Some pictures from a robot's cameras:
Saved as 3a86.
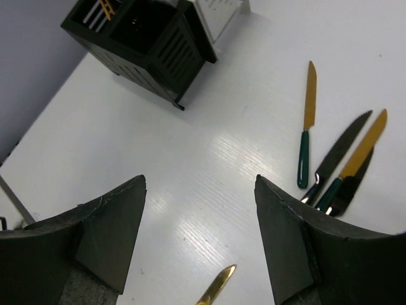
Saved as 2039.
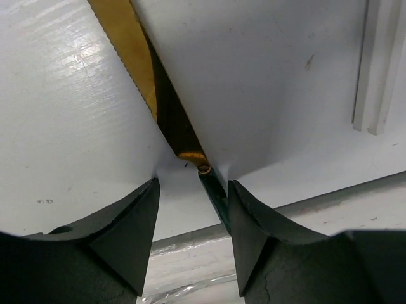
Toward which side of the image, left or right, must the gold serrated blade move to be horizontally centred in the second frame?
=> Right
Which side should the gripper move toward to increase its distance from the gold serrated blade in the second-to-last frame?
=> Left
